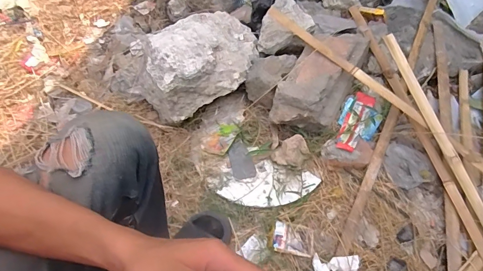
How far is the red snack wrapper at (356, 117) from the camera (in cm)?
95.0
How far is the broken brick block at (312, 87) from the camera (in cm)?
95.2
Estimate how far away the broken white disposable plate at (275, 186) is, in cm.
89.1
